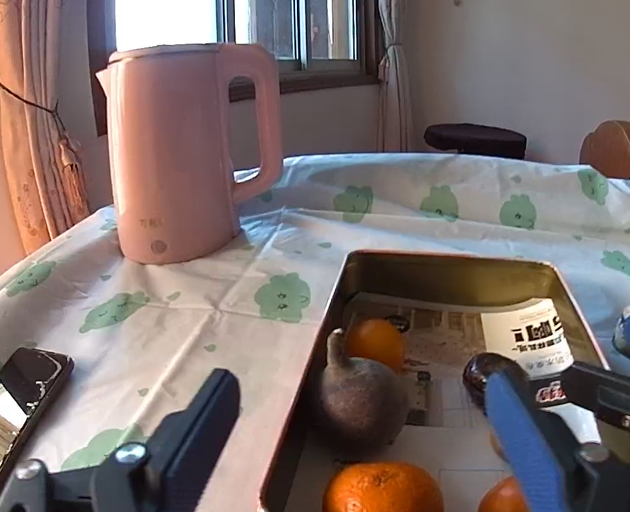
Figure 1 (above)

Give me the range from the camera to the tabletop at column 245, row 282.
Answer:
Around 324 mm.
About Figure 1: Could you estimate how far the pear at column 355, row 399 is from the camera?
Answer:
Around 151 mm.
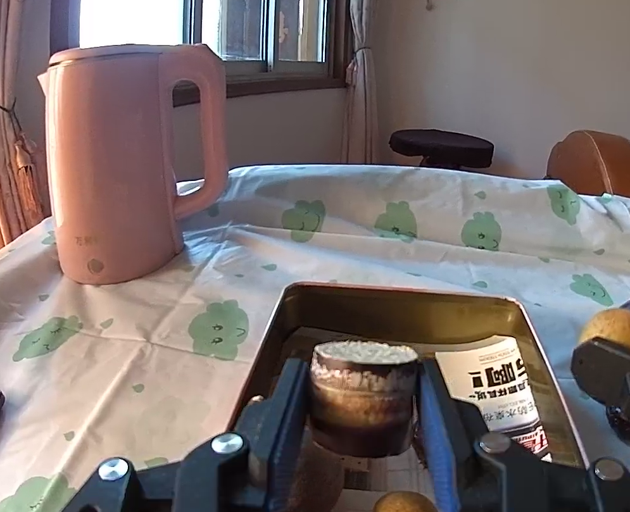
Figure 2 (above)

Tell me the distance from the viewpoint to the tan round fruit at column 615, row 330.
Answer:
Around 90 mm.
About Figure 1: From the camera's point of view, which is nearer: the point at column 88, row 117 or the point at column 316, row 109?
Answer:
The point at column 88, row 117.
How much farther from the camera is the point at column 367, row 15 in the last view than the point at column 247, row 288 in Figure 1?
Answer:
1642 mm.
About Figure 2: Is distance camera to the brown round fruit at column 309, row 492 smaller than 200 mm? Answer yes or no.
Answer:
Yes.
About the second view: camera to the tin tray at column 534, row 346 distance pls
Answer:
Around 182 mm.
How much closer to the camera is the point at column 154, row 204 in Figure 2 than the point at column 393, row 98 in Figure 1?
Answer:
1853 mm.
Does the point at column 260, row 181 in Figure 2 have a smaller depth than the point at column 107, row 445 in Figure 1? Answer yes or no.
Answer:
No.
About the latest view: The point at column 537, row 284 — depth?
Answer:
Around 321 mm.
